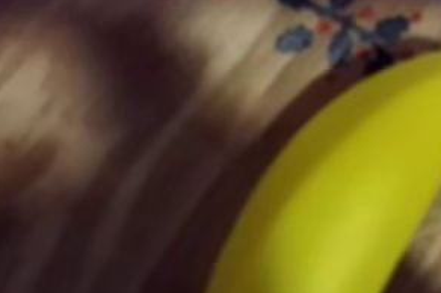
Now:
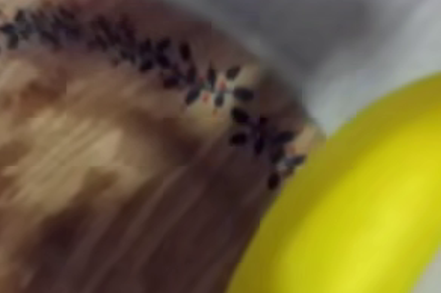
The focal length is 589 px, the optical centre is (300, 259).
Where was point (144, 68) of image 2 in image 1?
out of view
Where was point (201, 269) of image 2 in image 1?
out of view
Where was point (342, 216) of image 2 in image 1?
moved
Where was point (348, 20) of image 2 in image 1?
out of view
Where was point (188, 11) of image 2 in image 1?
out of view
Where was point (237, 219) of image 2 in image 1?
hidden
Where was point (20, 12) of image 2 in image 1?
out of view
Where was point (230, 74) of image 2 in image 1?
out of view
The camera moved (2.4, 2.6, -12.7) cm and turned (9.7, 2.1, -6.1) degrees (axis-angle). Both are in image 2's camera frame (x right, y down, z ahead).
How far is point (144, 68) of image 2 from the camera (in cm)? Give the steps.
In image 1: out of view, so can't triangulate
Depth ≈ 23.4 cm
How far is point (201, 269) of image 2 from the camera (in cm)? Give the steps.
In image 1: out of view, so can't triangulate
Depth ≈ 25.5 cm
